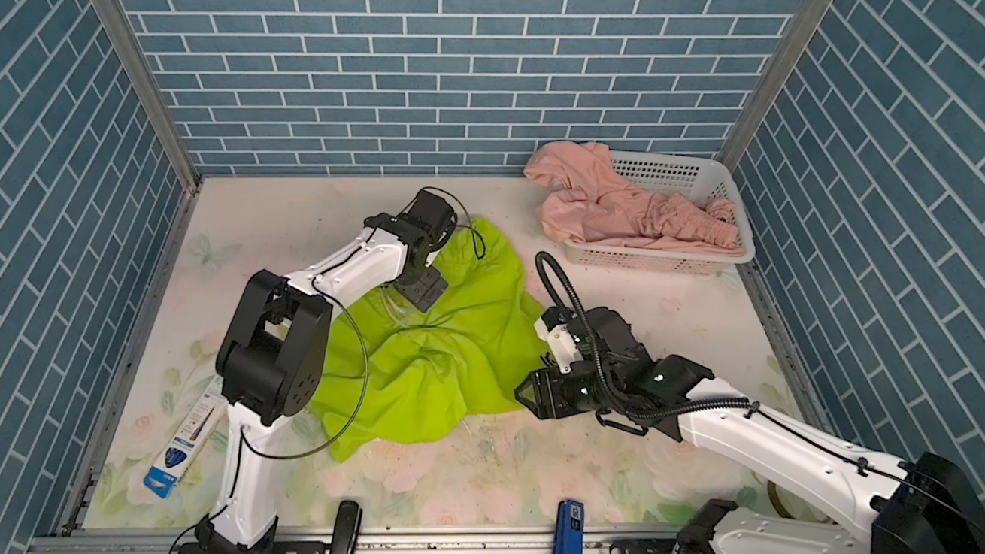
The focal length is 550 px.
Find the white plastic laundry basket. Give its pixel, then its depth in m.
(706, 179), 1.149 m
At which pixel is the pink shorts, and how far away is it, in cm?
(580, 198), 110.2 cm
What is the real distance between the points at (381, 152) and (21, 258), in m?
0.69
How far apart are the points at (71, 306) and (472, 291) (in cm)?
67.0
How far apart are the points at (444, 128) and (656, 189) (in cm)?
47.2
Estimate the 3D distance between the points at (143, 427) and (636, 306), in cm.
87.8
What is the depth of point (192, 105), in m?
1.14
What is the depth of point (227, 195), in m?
1.24
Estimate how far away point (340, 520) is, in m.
0.76
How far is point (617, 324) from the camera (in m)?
0.66
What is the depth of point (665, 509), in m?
0.81
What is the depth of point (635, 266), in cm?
105.4
